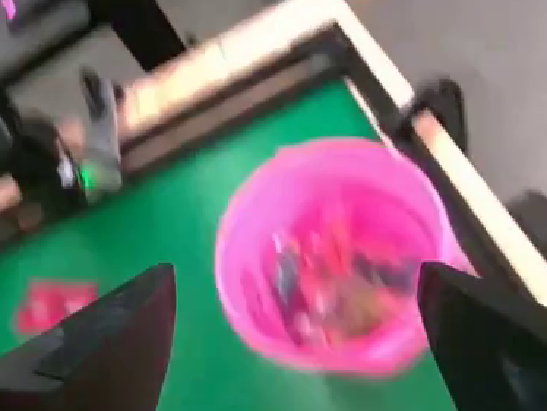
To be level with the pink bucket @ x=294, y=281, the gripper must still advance 21.7cm.
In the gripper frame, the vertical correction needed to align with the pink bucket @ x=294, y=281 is 12.6cm down.
